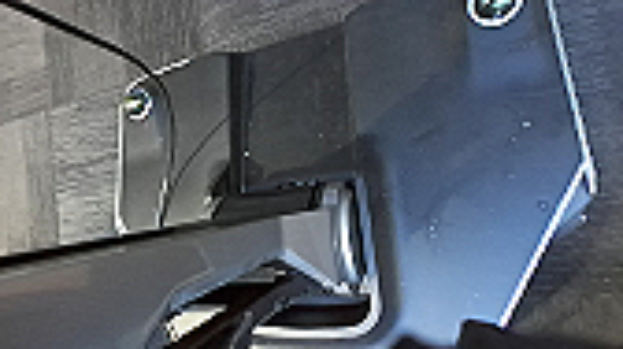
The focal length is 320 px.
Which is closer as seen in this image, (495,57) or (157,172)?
(495,57)

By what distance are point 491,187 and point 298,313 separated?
10.96 inches

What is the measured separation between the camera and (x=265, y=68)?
528mm

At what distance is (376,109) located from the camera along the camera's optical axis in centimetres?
41.0

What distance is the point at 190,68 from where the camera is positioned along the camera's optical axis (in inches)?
20.98

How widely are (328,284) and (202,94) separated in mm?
367

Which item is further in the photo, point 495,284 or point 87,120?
point 87,120

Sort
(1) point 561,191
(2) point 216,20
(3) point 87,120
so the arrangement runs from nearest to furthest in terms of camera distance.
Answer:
(1) point 561,191 → (2) point 216,20 → (3) point 87,120

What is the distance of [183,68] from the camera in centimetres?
53.8

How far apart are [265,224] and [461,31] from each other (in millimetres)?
339

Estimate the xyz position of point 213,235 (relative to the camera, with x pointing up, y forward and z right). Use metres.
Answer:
(-0.031, 0.174, -0.048)

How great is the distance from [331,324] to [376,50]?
0.347 meters

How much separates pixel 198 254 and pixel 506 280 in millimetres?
323

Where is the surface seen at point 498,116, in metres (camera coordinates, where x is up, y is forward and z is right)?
(0.067, 0.358, 0.218)

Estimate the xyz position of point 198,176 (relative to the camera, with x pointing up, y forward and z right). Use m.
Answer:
(0.001, 0.495, -0.159)

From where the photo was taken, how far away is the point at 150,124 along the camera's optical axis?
1.786ft

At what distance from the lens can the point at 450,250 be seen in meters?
0.357

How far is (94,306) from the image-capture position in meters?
0.110

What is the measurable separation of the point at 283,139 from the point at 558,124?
12.98 inches

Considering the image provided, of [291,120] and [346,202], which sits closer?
[346,202]

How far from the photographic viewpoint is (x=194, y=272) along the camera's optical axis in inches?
6.14

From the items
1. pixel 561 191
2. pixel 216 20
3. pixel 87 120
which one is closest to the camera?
pixel 561 191

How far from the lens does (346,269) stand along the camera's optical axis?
0.319 m
